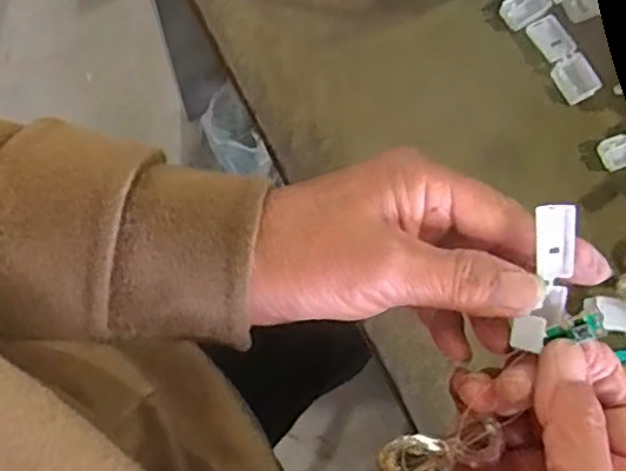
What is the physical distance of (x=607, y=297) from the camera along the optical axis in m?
0.36

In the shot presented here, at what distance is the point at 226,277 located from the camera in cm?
23.1

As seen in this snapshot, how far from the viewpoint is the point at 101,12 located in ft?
3.77

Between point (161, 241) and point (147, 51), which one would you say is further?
point (147, 51)

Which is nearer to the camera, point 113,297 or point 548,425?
point 548,425

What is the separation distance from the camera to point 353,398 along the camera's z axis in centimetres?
100.0

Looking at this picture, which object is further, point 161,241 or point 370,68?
point 370,68

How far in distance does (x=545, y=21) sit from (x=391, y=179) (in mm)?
219

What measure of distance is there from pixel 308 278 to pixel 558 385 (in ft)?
0.30

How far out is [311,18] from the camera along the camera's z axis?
1.317ft

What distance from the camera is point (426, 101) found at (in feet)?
1.27

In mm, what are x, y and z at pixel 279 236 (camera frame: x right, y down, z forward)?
(-12, 0, 235)

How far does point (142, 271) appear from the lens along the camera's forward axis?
0.24m

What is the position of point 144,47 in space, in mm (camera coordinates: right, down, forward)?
(-291, -323, 1151)

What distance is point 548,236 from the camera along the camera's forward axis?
24.3 cm

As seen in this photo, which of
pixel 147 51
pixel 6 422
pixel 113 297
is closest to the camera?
pixel 6 422

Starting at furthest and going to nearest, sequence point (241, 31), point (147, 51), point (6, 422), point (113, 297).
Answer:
1. point (147, 51)
2. point (241, 31)
3. point (113, 297)
4. point (6, 422)

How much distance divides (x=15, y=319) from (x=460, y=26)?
301 millimetres

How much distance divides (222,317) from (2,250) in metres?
0.08

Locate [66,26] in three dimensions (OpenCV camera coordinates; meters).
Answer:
(-0.426, -0.361, 1.155)

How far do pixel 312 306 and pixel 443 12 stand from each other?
0.25 metres

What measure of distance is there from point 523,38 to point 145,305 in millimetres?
287

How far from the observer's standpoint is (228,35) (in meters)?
0.39
